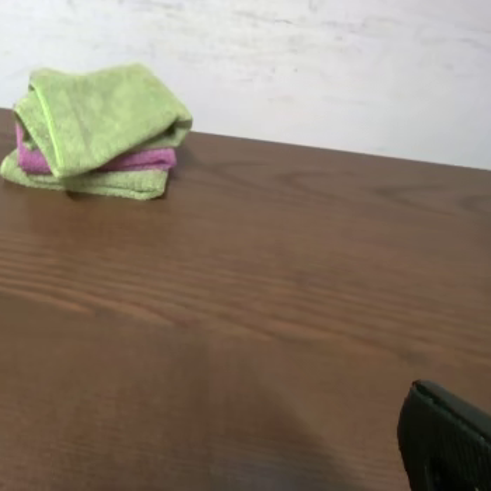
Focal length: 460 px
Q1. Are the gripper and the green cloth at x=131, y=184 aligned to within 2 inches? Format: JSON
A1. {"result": false}

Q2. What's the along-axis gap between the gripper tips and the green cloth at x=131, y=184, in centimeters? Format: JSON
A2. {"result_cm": 36.6}

